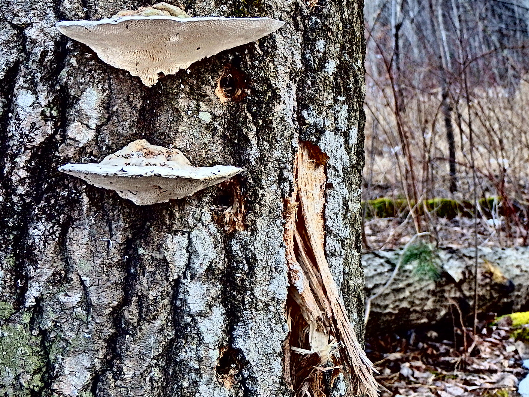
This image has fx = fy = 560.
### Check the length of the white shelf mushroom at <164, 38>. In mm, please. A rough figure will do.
155 mm

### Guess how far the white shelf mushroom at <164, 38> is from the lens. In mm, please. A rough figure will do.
391 mm

